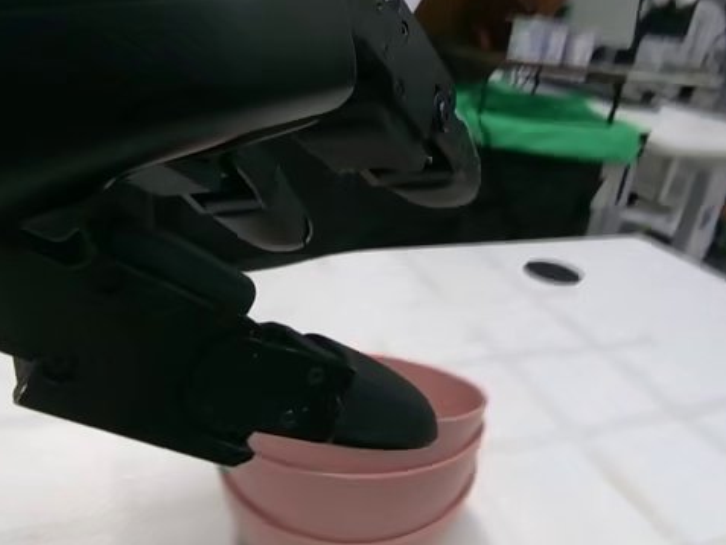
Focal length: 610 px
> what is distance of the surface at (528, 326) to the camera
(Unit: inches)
20.8 in
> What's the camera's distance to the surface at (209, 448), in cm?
10.1 cm
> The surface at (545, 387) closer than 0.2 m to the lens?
No
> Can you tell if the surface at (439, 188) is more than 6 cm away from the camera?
Yes
